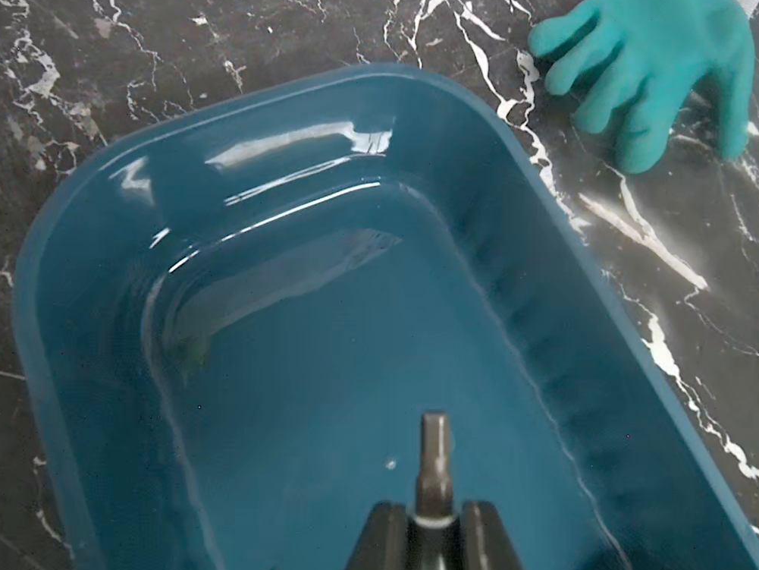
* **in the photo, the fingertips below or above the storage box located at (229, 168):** below
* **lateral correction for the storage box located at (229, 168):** 8 cm left
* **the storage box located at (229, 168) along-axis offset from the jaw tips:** 12 cm
